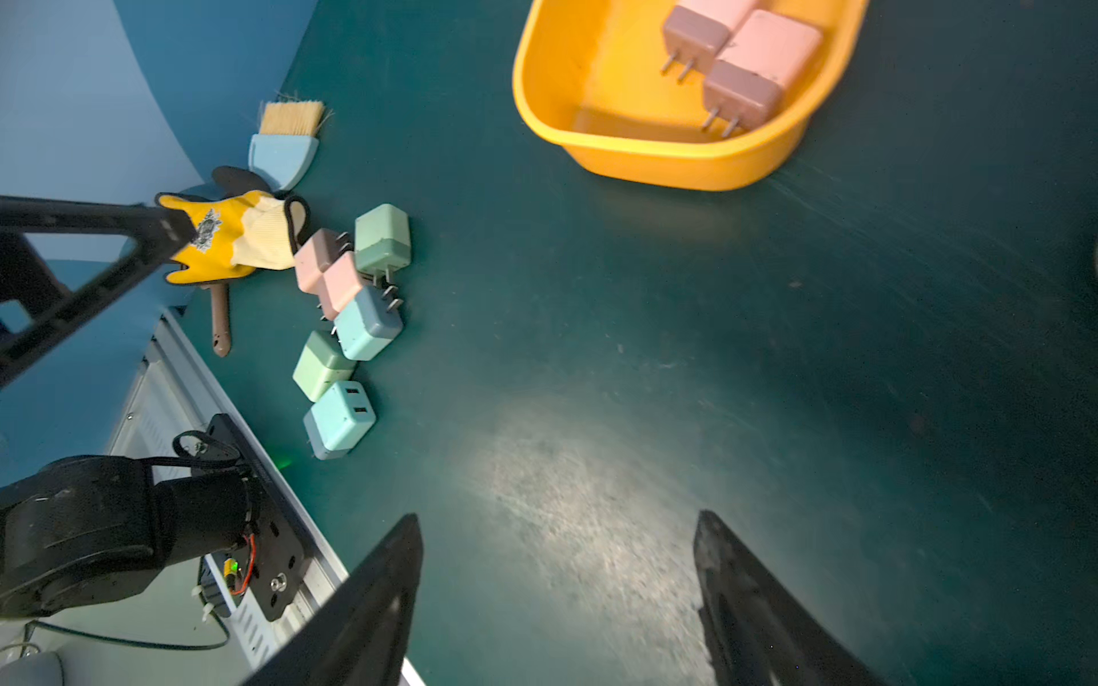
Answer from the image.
Question: To tow the pink plug at (760, 65) toward the nearer side edge of the picture, do you pull it right?
Answer: Yes.

Question: If I tell a helper to swap the pink plug at (760, 65) with the light teal plug at (383, 239), in which direction would they carry the light teal plug at (383, 239) across the image, left or right?
Answer: Right.

Question: Would the light teal plug at (383, 239) be cut away before the middle if you cropped the photo bit by bit from its right side?
Answer: No.

